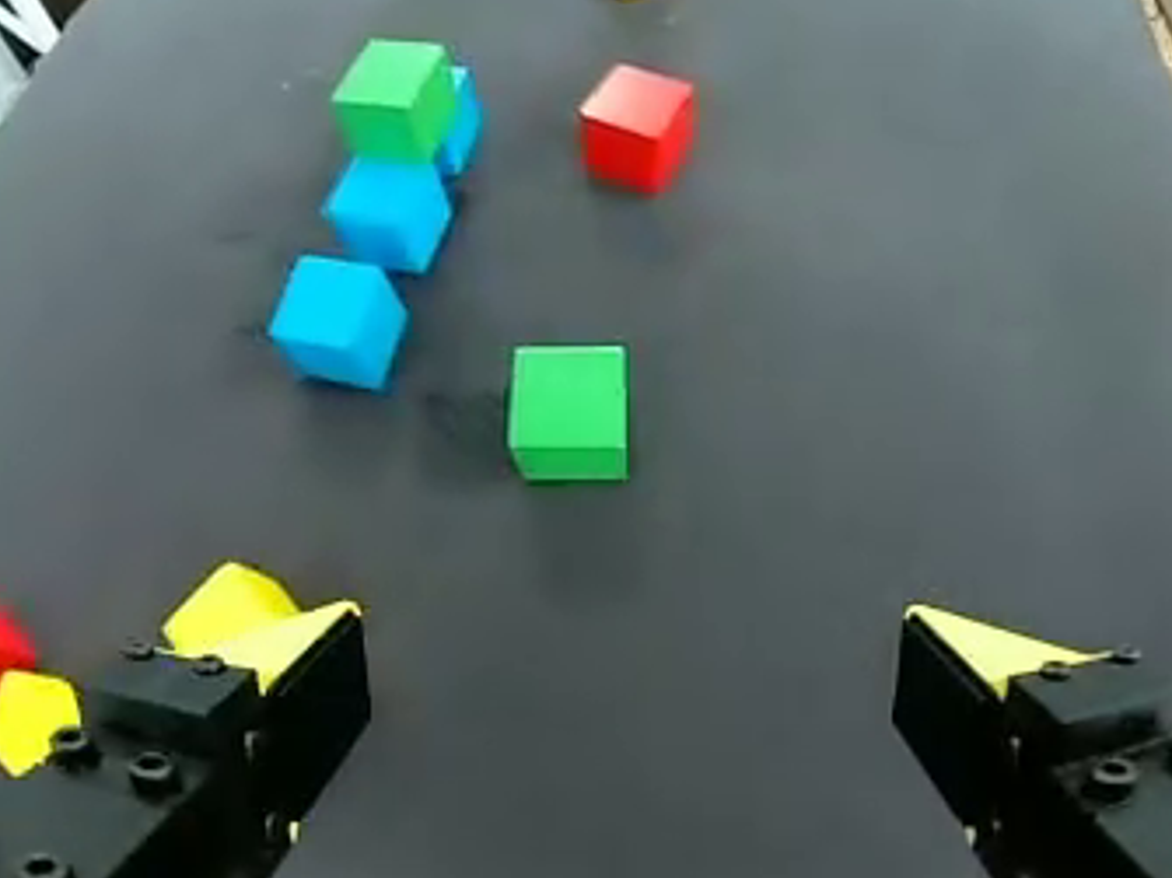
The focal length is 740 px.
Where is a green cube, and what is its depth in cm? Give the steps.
Location: (568, 386)
Endpoints: (568, 348), (568, 480)
Apparent span = 480 - 348 = 132 px
Actual span ~ 3.7 cm
Depth = focal length * actual span / apparent span = 740 * 3.7 / 132 = 20.7 cm
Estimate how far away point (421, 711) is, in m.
0.184
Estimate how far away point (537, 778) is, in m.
0.176
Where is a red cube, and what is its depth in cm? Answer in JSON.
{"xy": [638, 120], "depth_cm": 24.4}
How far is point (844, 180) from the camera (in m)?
0.268
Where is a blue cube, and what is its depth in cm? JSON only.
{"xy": [341, 316], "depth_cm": 21.2}
